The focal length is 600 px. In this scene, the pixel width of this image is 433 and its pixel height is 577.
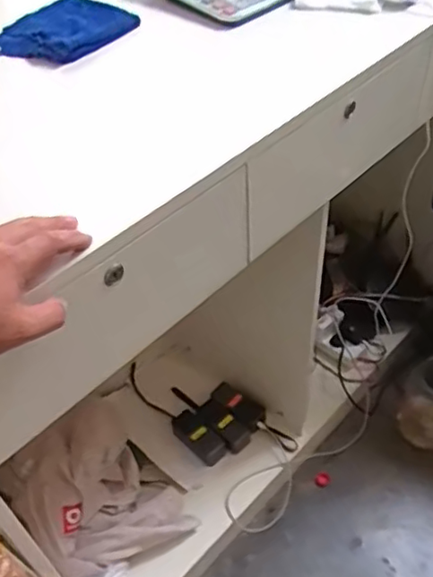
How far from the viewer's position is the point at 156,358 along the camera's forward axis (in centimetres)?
151.4

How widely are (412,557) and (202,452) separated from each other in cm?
50.5

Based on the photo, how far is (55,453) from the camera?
108.5 cm

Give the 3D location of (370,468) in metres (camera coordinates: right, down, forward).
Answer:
(0.363, 0.424, 1.389)

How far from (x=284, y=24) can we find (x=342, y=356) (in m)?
0.804

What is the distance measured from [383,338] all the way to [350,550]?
559 mm

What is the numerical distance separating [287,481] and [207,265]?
2.700 ft

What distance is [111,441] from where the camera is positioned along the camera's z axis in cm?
111.2

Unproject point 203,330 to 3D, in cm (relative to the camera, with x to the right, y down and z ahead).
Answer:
(-3.2, 10.8, 153.7)

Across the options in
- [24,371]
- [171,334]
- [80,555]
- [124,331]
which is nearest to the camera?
[24,371]

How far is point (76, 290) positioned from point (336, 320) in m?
1.052

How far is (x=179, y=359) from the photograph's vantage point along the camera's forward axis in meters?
1.515

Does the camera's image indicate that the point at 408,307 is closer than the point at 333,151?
No

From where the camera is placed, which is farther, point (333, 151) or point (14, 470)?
point (14, 470)

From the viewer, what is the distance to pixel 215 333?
1550mm

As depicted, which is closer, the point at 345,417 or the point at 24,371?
the point at 24,371

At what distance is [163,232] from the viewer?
0.616 m

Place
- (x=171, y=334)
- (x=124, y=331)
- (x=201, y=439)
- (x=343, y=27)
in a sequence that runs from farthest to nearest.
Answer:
(x=171, y=334) → (x=201, y=439) → (x=343, y=27) → (x=124, y=331)

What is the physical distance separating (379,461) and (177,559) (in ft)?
1.767

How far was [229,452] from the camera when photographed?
133.9 cm

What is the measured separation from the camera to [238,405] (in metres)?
1.367

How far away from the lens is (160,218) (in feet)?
1.982

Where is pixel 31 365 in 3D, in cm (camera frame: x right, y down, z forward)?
(-17.5, 7.3, 57.2)
